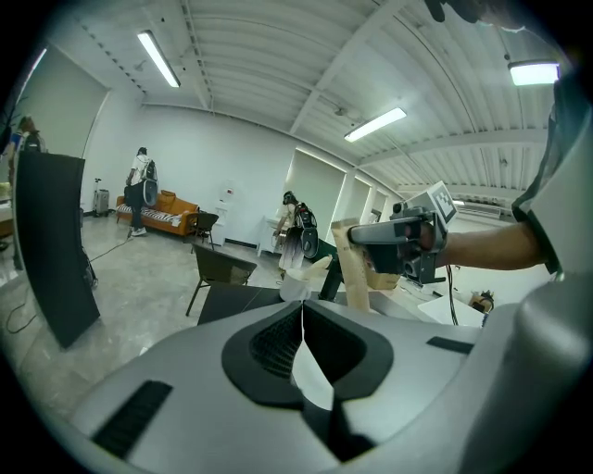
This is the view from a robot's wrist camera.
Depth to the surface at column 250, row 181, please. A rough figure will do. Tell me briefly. The surface at column 250, row 181 is at a depth of 2.8 m.
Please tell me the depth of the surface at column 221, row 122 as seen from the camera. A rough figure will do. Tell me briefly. From the lens, the surface at column 221, row 122 is about 2.3 m away.
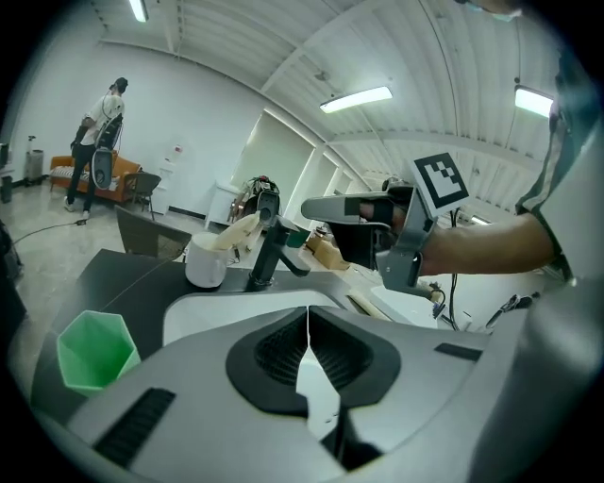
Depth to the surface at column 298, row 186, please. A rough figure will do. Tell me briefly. The surface at column 298, row 186 is at a depth of 3.5 m.
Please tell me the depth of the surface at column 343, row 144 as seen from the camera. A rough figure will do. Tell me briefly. From the lens, the surface at column 343, row 144 is about 3.3 m away.
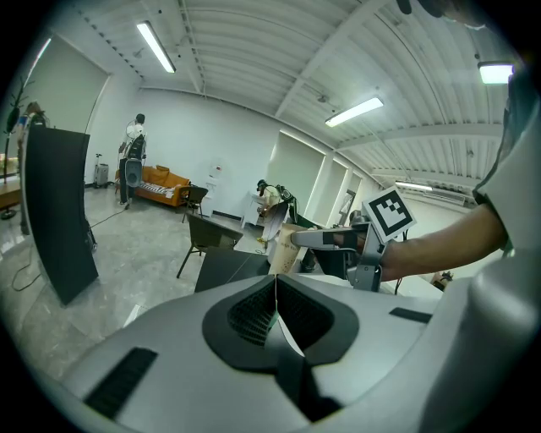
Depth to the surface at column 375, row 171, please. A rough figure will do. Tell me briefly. The surface at column 375, row 171 is at a depth of 3.6 m.
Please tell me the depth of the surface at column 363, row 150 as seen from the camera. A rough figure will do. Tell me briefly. From the lens, the surface at column 363, row 150 is about 2.9 m away.
